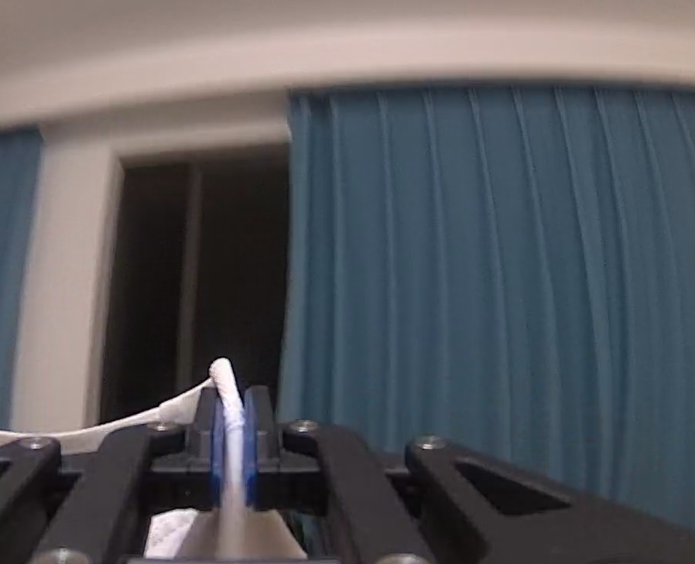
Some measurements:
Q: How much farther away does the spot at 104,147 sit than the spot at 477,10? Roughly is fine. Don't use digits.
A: thirty centimetres
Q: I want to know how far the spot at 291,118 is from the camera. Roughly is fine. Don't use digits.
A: one hundred ninety-nine centimetres
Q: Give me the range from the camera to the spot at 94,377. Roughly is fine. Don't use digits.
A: one hundred ninety-one centimetres
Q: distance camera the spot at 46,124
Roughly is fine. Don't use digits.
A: two hundred two centimetres
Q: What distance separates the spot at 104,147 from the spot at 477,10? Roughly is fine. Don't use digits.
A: one hundred fifty-two centimetres
